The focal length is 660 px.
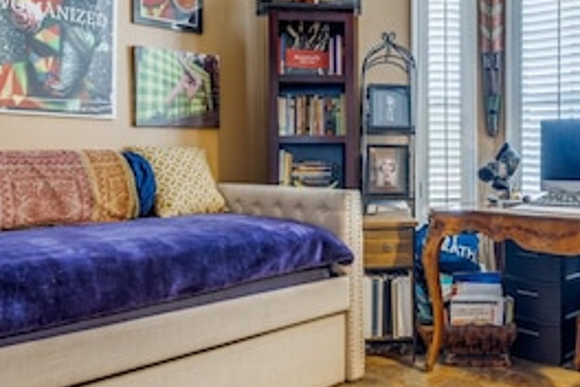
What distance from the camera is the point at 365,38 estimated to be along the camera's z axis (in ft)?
13.2

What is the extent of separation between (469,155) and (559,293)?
1.18m

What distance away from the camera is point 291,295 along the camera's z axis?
2.77 meters

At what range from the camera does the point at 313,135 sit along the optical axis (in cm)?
378

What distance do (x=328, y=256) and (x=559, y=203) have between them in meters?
1.17

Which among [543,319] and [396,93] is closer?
[543,319]

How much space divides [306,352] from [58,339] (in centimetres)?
105

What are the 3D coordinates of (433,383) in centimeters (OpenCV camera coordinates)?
(66, 85, 293)

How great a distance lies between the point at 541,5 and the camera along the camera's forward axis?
368 cm

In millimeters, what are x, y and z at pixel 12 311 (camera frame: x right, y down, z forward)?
(-782, 331, 2054)

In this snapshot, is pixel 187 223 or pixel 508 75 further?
pixel 508 75

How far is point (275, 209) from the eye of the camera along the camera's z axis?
3.26 meters

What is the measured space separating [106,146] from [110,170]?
381mm

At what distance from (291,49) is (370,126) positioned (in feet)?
2.10

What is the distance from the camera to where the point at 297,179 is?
12.4 ft

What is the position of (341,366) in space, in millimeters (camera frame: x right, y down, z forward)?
(249, 768, 2996)

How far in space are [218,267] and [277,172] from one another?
1.29 metres

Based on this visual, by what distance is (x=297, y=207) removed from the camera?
3144 mm

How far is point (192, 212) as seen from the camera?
3332mm

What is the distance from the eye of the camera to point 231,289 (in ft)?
8.56
